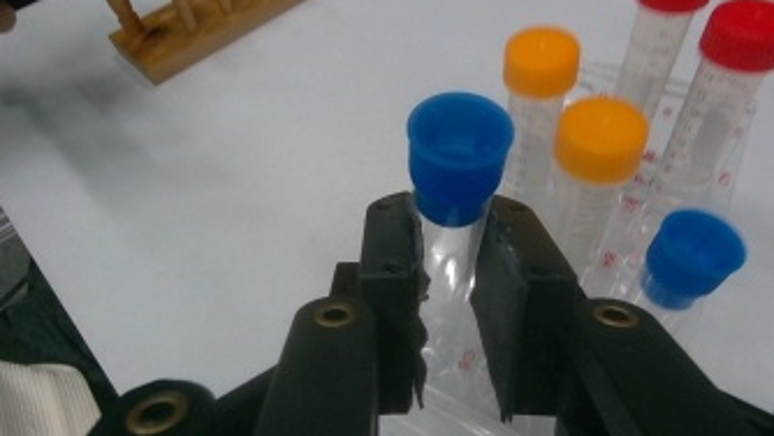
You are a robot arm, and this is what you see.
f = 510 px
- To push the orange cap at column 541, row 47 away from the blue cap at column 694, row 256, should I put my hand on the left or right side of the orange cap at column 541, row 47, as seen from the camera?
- Right
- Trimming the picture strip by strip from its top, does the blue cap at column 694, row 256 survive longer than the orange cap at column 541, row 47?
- Yes
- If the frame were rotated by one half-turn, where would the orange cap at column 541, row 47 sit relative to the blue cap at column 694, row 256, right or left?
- Right
